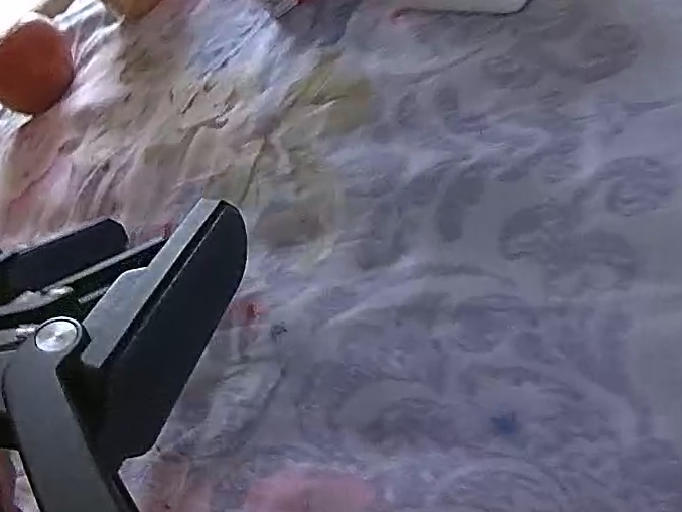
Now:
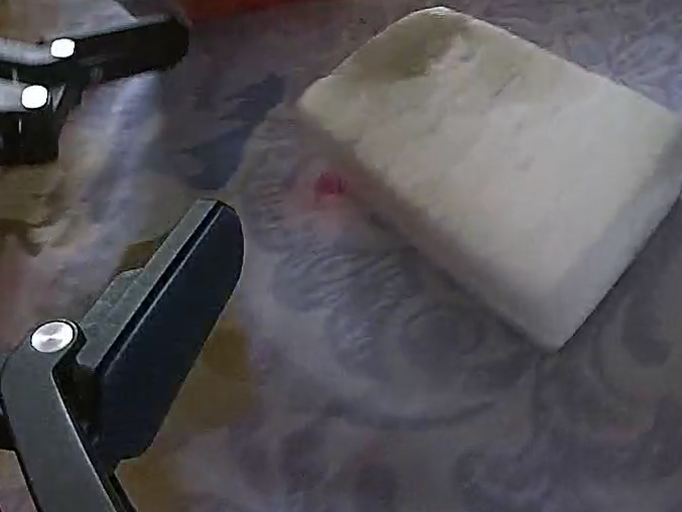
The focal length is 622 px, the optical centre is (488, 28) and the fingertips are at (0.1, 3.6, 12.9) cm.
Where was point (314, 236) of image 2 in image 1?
[395, 33]
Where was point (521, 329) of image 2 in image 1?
[499, 11]
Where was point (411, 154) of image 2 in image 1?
out of view
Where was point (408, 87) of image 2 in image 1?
out of view
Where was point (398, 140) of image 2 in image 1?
out of view
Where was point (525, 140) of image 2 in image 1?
out of view
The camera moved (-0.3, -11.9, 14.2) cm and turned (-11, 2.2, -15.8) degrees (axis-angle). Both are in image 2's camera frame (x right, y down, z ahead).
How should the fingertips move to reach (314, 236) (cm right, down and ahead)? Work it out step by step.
In image 1: (395, 33)
Lens distortion: large, but it has little effect on this depth
Without the rotation = (395, 33) rotated by (11, -2.2, 15.8) degrees = (387, -116)
Shift in y = -116 - 236 = -352 px
Pixels from centre = -116 - 28 = -144 px
Depth = (focal length · move down - pixels from centre · move ahead) / shift = (622 · (-11.9) - (-144) · 14.2) / (-352) = (-7401.8 - (-2044.8)) / (-352) = -5357 / (-352) = 15.2 cm
Right of the camera ≈ -4.6 cm
Down from the camera ≈ 5.5 cm
From the fingertips = (right, down, depth) - fingertips = (-4.6, 5.5, 15.2) - (0.1, 3.6, 12.9) = (-4.7, 1.9, 2.3) cm
Is that point where the fingertips would close? no
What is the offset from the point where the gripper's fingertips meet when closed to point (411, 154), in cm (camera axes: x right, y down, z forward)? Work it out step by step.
In image 1: out of view, so can't triangulate
Estimated depth ≈ 12.4 cm
Right of the camera = (x - centre x) · depth / focal length = (411 - 488) · 12.4 / 622 = -1.5 cm
Down from the camera = (y - centre y) · depth / focal length = (154 - 28) · 12.4 / 622 = 2.5 cm
From the fingertips = (right, down, depth) - fingertips = (-1.5, 2.5, 12.4) - (0.1, 3.6, 12.9) = (-1.6, -1.1, -0.5) cm
Is that point where the fingertips would close? maybe
